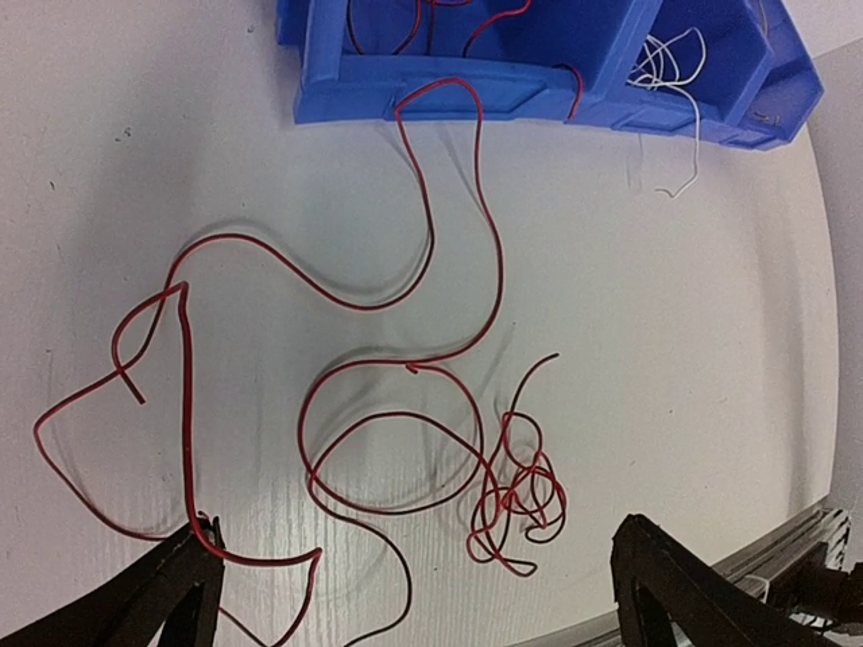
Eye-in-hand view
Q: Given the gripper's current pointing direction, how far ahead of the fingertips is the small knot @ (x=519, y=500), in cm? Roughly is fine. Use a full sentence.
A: The approach depth from the fingertips to the small knot @ (x=519, y=500) is about 11 cm.
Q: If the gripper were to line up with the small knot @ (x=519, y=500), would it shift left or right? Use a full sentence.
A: The lateral correction needed for the small knot @ (x=519, y=500) is to the right.
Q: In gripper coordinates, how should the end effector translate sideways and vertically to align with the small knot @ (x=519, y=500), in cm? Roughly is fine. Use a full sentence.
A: The sideways and vertical offset from the gripper's axis to the small knot @ (x=519, y=500) is 5 cm to the right and 10 cm down.
